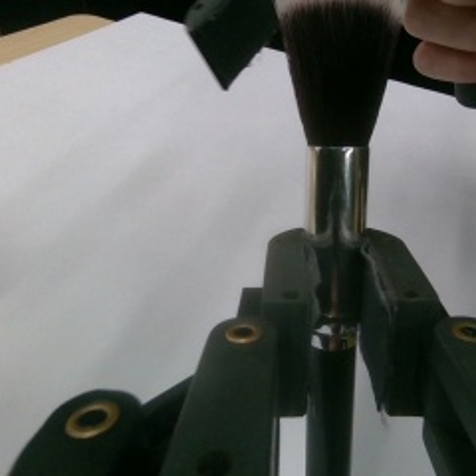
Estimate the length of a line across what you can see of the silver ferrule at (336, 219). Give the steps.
Real size ≈ 4.2 cm
Edges: (331, 347), (339, 147)
Size in pixels = sqrt((339 - 331)^2 + (347 - 147)^2) = 200 px
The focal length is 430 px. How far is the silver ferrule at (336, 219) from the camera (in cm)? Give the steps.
Distance from the camera = focal length * real size / size in pixels = 430 * 4.2 / 200 = 9.0 cm
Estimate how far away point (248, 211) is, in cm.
29.5
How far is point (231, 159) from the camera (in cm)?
33.8
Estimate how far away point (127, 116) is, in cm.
36.6
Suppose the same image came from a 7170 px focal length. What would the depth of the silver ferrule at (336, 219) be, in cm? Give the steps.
Distance from the camera = focal length * real size / size in pixels = 7170 * 4.2 / 200 = 150.6 cm
